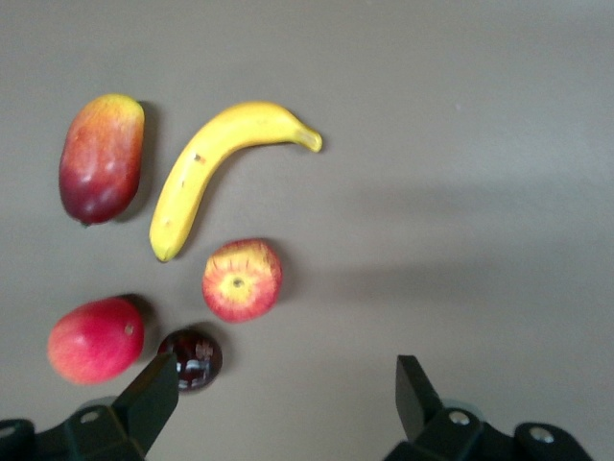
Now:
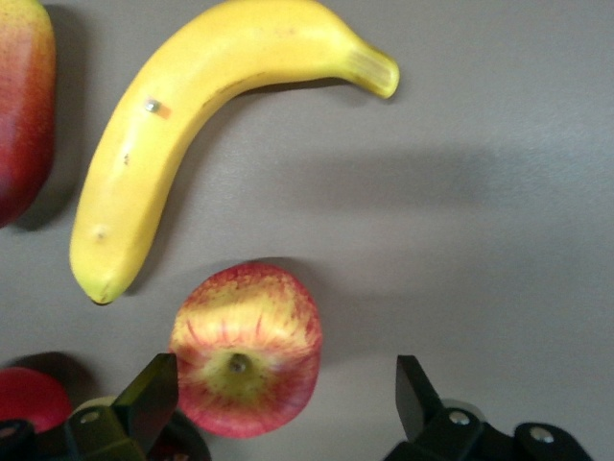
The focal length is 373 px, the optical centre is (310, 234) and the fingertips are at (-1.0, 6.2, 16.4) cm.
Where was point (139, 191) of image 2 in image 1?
[188, 200]
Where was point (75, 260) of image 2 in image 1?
[152, 236]
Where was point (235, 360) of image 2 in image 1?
[236, 281]
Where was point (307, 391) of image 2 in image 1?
[271, 298]
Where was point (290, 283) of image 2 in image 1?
[264, 247]
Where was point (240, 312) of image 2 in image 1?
[238, 256]
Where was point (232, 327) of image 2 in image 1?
[235, 264]
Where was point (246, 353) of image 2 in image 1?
[241, 277]
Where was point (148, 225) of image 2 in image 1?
[191, 218]
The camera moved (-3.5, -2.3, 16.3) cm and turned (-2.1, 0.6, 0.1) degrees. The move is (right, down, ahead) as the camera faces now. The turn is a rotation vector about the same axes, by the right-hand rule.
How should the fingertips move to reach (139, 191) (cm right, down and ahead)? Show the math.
Same point in image 1: (188, 200)
Lens distortion: small
With the camera's turn undone = (188, 200) rotated by (2.1, -0.6, -0.1) degrees = (183, 186)
Parallax in x = 183 - 139 = 44 px
Pixels from centre = 183 - 310 = -127 px
Depth = (focal length * move right - pixels from centre * move ahead) / parallax = (373 * (-3.5) - (-127) * 16.3) / 44 = (-1305.5 - (-2070.1)) / 44 = 764.6 / 44 = 17.4 cm
Right of the camera = (x - centre x) * depth / focal length = (139 - 310) * 17.4 / 373 = -8.0 cm
Down from the camera = (y - centre y) * depth / focal length = (191 - 234) * 17.4 / 373 = -2.0 cm
Offset = (right, down, depth) - fingertips = (-8.0, -2.0, 17.4) - (-1.0, 6.2, 16.4) = (-7.0, -8.2, 1.0) cm
Would closing now pinch that exact spot? no
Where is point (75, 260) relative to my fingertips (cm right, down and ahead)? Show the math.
Same point in image 1: (152, 236)
Lens distortion: small
With the camera's turn undone = (152, 236) rotated by (2.1, -0.6, -0.1) degrees = (147, 223)
Parallax in x = 147 - 75 = 72 px
Pixels from centre = 147 - 310 = -163 px
Depth = (focal length * move right - pixels from centre * move ahead) / parallax = (373 * (-3.5) - (-163) * 16.3) / 72 = (-1305.5 - (-2656.9)) / 72 = 1351.4 / 72 = 18.8 cm
Right of the camera ≈ -12.0 cm
Down from the camera ≈ 1.3 cm
Offset = (right, down, depth) - fingertips = (-12.0, 1.3, 18.8) - (-1.0, 6.2, 16.4) = (-11.0, -4.9, 2.4) cm
Would closing now pinch that exact spot? no
